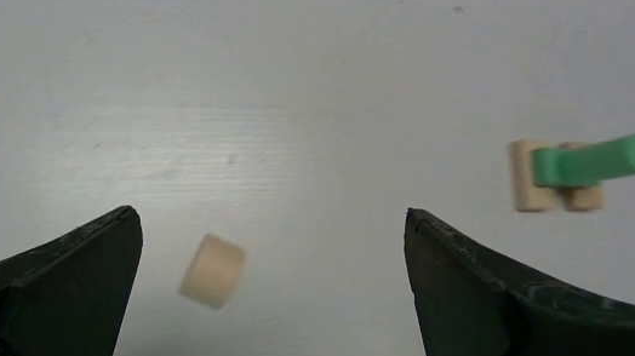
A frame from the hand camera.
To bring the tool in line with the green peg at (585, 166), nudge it right.
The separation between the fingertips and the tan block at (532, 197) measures 33 cm.
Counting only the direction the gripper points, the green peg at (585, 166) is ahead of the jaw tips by 15 cm.
